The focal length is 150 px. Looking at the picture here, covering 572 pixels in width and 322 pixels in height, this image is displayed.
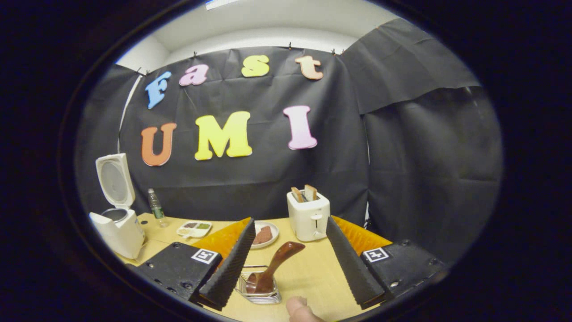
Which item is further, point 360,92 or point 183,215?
point 360,92

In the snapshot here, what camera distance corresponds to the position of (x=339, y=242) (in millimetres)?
103

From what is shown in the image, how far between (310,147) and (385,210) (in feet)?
2.130

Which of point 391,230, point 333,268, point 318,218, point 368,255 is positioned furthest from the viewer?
point 391,230

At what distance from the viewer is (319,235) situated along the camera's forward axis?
42.3 centimetres

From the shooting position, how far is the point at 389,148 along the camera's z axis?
65.6cm

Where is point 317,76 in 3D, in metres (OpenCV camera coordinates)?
(0.219, -0.725, 0.846)

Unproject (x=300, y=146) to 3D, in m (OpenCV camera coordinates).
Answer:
(0.077, -0.112, 0.806)

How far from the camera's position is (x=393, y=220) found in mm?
604

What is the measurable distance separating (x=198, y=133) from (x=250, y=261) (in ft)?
2.630

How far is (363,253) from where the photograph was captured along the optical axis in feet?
0.218

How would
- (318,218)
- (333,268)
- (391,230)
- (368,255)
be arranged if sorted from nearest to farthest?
(368,255) → (333,268) → (318,218) → (391,230)

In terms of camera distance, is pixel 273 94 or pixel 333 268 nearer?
pixel 333 268

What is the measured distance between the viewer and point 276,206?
0.797 meters

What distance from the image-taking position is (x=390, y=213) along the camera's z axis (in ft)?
2.106

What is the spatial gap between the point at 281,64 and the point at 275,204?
112.2 centimetres

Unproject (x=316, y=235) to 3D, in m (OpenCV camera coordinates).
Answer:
(0.098, 0.275, 0.422)

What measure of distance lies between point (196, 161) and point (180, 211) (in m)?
0.383

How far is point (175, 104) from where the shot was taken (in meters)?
0.681

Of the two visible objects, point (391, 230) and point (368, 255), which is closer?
point (368, 255)

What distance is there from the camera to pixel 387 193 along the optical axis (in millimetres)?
679

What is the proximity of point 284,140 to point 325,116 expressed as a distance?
0.313 m

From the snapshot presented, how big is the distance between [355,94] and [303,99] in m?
0.402
